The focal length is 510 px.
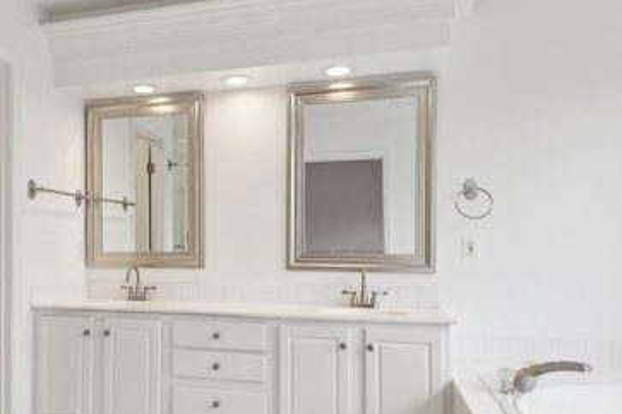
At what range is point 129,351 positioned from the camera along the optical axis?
2.34m

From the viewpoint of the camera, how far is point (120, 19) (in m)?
2.52

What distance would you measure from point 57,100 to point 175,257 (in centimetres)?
111

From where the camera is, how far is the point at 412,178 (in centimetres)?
272

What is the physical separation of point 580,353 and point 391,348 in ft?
3.10

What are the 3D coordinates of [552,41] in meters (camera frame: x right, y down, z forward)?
(1.09, -0.76, 2.72)

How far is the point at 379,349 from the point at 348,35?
1.44 m

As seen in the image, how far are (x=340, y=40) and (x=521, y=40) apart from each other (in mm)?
883

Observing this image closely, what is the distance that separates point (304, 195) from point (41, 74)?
1553mm

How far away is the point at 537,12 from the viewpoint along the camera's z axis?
2.74m

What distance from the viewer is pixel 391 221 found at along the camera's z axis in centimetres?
272

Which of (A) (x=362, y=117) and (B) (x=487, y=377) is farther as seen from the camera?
(A) (x=362, y=117)

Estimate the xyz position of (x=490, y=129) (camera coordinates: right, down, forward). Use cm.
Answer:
(84, -36, 272)

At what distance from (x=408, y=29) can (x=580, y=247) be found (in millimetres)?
1274

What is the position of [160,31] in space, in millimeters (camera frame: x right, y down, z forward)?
(-776, -885, 2575)

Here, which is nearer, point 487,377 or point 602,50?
point 487,377

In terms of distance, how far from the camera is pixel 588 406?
2.04 meters

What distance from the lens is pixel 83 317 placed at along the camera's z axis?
2.37 meters

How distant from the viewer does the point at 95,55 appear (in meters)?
2.65

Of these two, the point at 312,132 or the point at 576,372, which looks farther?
the point at 312,132

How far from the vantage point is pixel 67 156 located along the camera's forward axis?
2760mm
